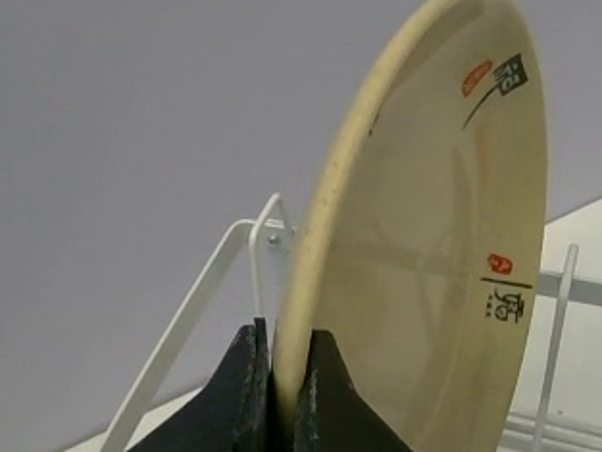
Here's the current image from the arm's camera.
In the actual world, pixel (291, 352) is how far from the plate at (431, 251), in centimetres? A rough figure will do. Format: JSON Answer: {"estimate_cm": 11}
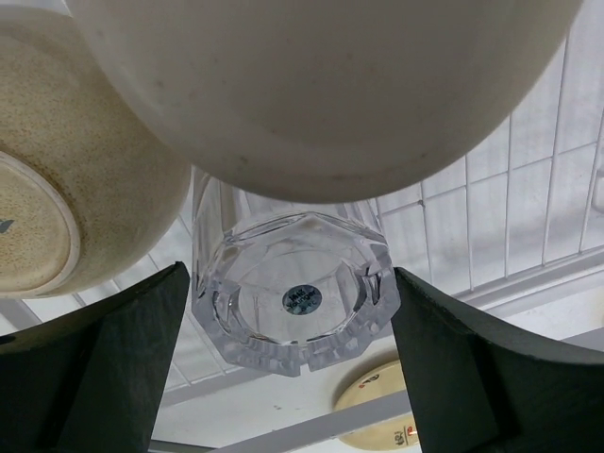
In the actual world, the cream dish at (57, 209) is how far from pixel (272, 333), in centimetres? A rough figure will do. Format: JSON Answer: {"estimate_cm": 8}
